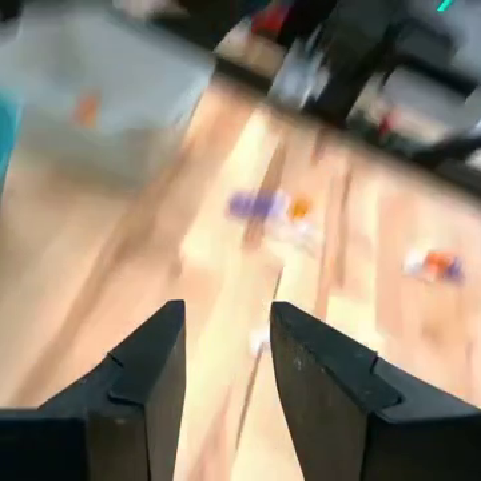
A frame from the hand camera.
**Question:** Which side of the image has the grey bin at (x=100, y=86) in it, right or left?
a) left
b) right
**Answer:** a

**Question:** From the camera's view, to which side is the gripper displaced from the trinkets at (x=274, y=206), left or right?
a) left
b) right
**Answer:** a

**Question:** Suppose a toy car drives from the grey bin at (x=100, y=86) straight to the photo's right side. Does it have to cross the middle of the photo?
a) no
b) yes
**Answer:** b

